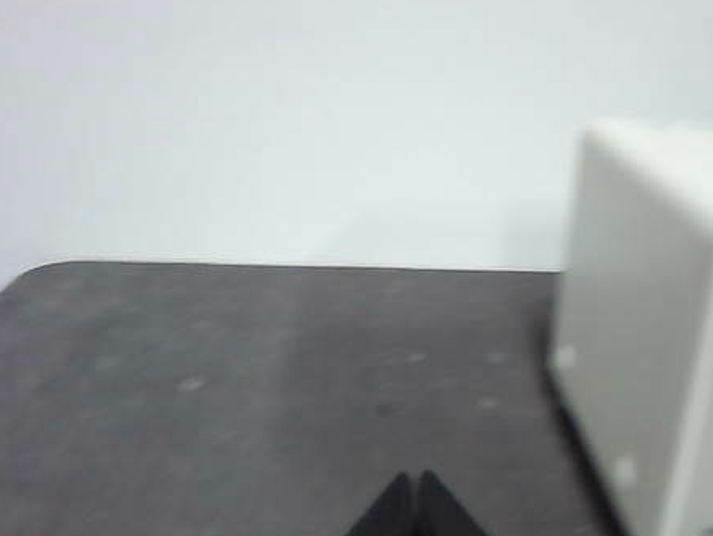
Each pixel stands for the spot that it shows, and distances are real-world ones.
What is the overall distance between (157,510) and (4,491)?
3.61 inches

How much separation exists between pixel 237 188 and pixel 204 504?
1.259ft

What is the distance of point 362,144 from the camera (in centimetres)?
72.1

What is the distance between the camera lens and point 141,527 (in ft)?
1.329

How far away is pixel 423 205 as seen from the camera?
2.440ft

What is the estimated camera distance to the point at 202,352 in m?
0.596

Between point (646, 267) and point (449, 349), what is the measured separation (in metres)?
0.276

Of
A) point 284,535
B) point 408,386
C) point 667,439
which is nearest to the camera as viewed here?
point 667,439

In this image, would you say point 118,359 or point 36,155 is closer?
point 118,359

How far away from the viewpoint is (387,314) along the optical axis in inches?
26.23

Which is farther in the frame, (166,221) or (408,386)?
(166,221)

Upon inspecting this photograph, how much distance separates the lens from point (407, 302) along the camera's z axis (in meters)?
0.690

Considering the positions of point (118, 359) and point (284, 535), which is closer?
point (284, 535)

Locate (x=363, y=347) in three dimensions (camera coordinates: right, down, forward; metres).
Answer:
(0.006, 0.066, 0.605)

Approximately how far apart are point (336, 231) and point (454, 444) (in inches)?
12.97

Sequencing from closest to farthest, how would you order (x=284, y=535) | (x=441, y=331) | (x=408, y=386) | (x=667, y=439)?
(x=667, y=439), (x=284, y=535), (x=408, y=386), (x=441, y=331)

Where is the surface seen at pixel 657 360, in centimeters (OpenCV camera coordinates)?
(13.9, 4.3, 32.7)

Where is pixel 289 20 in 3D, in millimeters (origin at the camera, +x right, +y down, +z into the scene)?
(-59, -221, 681)

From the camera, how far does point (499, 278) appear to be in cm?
74.9

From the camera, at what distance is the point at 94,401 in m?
0.527

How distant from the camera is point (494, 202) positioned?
74.1 centimetres

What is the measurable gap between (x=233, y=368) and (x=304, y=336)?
75mm

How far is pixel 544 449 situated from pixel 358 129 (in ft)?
1.222
